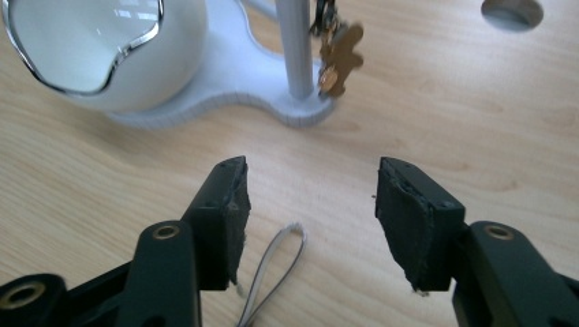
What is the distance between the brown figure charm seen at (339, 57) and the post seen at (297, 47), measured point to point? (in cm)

2.9 cm

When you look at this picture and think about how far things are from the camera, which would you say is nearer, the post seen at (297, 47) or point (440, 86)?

the post seen at (297, 47)

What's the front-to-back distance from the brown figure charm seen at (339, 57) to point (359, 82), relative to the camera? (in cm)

5.8 cm

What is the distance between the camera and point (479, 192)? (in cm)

20.7 cm

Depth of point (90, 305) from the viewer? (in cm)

6.2 cm

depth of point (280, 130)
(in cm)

24.3 cm

